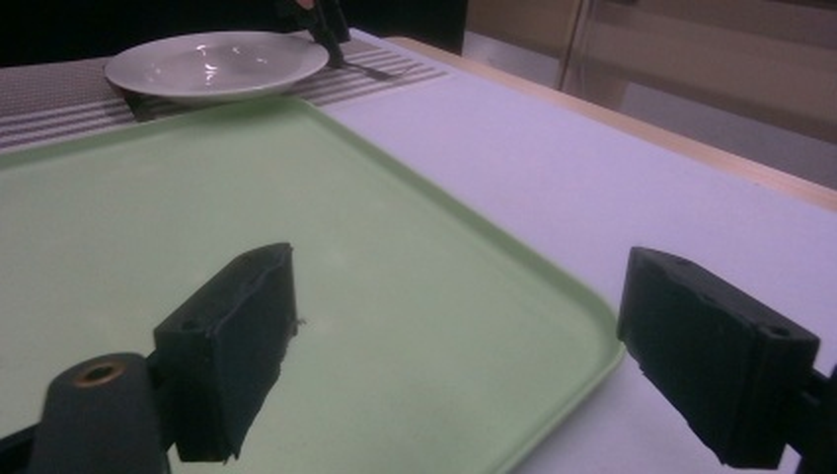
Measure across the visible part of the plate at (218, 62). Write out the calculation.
Real size ≈ 20.7 cm
Edges: (105, 75), (326, 59)
Size in the image = √((326 - 105)² + (75 - 59)²) = 222 px
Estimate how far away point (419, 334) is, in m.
0.23
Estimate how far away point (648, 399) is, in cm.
20.4
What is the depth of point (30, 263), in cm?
24.9
